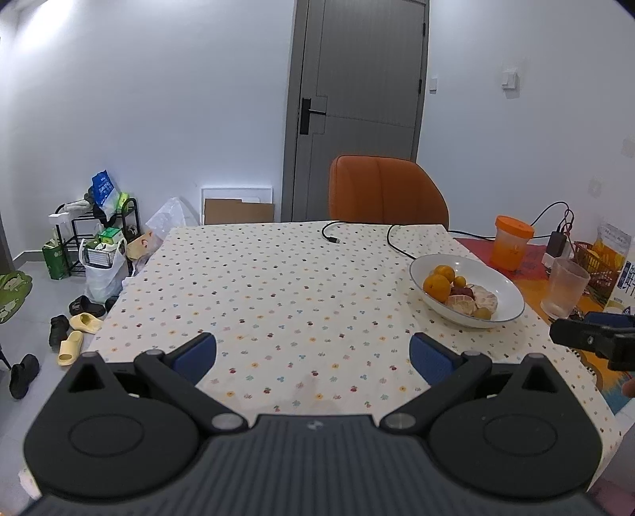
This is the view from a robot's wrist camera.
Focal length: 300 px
How far is the spot at pixel 295,330 away from the spot at pixel 372,480?
(A) 0.3 meters
(B) 1.8 meters
(C) 0.6 meters
(D) 1.0 meters
-> A
depth from camera for the spot at pixel 469,127
(A) 2.7 meters
(B) 1.3 meters
-> B
The spot at pixel 549,150 is how far from the camera?
(A) 1.4 meters
(B) 0.8 meters
-> B
is the spot at pixel 295,330 nearer to camera compared to the spot at pixel 447,64
(A) No
(B) Yes
-> B
